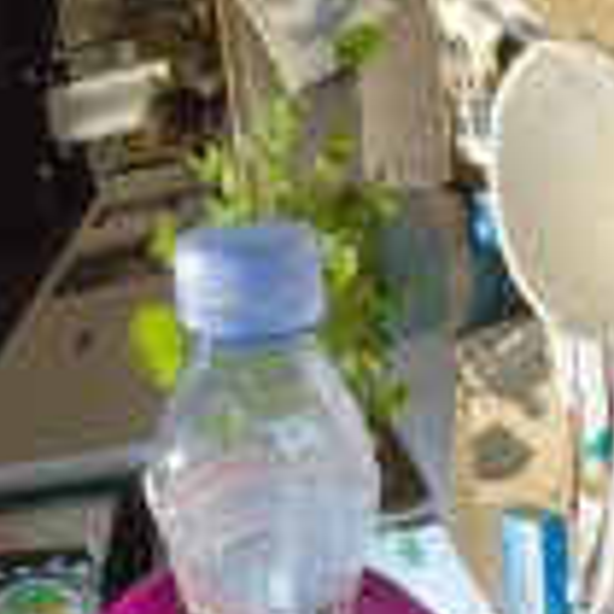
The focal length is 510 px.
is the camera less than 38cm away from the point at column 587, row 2 Yep.
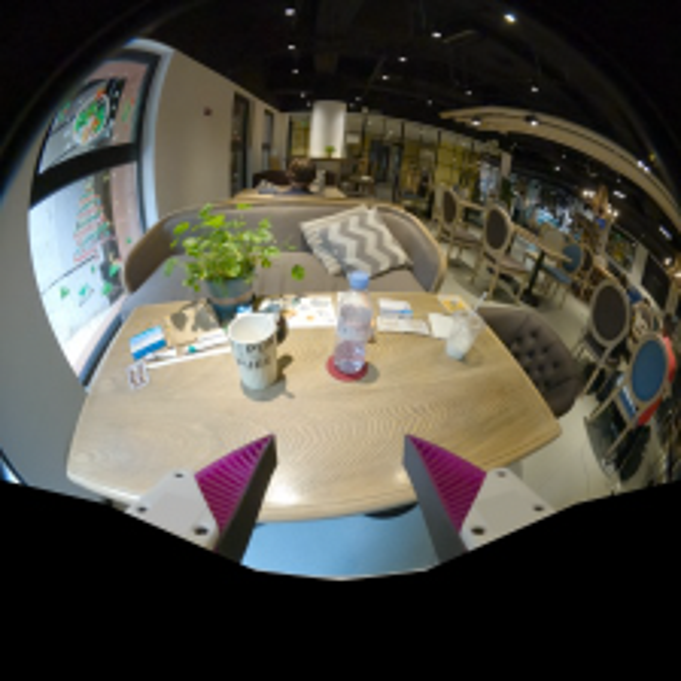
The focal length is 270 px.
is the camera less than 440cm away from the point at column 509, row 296 Yep.
